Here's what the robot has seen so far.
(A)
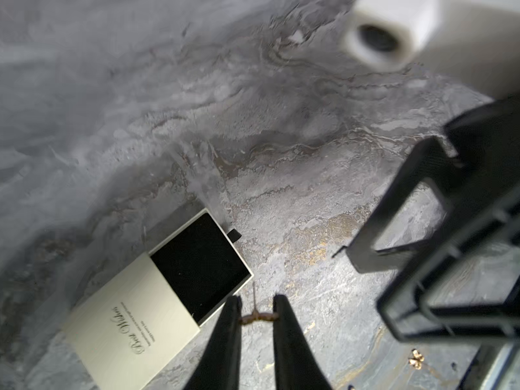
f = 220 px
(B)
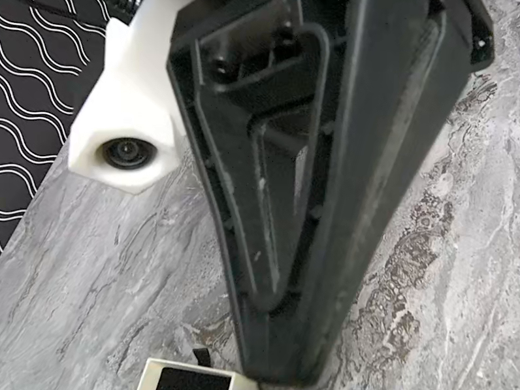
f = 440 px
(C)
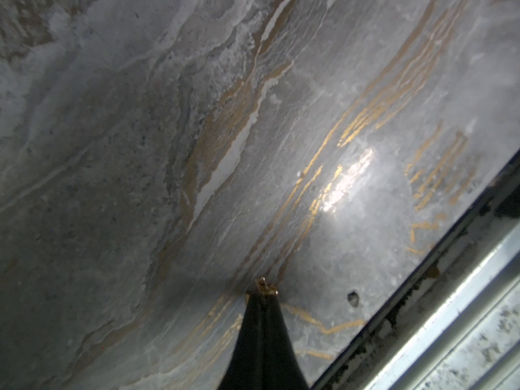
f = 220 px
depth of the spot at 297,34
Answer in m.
0.082
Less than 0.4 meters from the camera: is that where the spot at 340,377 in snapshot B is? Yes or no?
yes
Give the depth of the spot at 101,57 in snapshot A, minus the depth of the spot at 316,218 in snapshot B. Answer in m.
0.163
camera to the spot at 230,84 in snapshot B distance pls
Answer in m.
0.119
